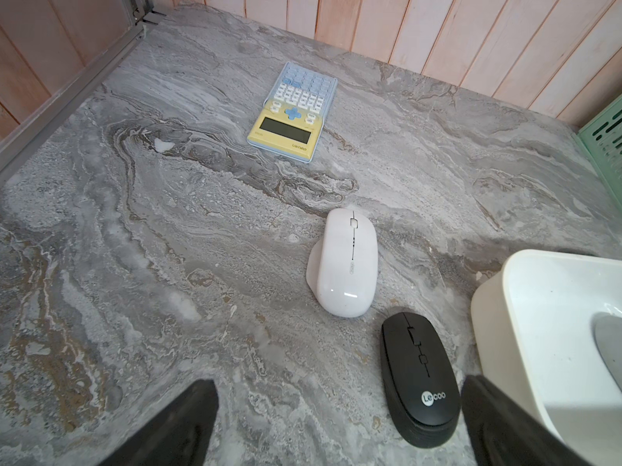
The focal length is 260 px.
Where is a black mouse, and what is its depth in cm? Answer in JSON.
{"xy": [421, 392], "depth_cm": 20.2}
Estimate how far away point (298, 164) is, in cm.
32.0
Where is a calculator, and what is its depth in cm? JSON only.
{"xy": [287, 128], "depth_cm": 32.4}
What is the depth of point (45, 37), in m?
0.32
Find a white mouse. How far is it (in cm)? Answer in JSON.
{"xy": [341, 267], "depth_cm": 23.7}
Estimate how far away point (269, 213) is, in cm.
28.1
